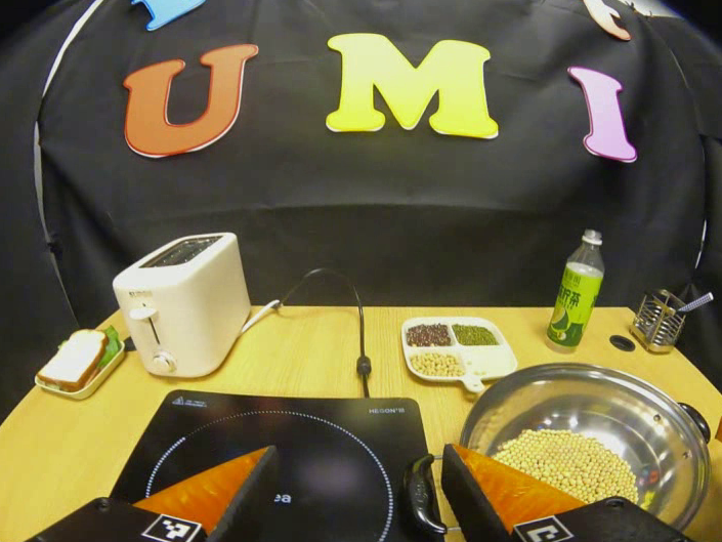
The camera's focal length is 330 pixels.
What's the camera depth reading for the round stainless steel pot at column 589, row 422, in centimetres? Round it. Just the number.
=> 24
What's the camera depth reading for the flat black induction cooktop at column 292, row 473, in centimetres? Round it. Just the number.
=> 19
What's the camera depth reading for the white two-slot toaster at column 181, row 301, in centimetres? Round it. Just the number.
=> 32
What's the camera depth reading for point column 542, row 289, in centimetres? Round it. Just the number.
=> 66
What's the camera depth reading for point column 464, row 78, in centimetres? Round it. Just the number.
=> 52
What's the camera depth reading for point column 425, row 199, in centimetres? Round it. Just the number.
=> 60
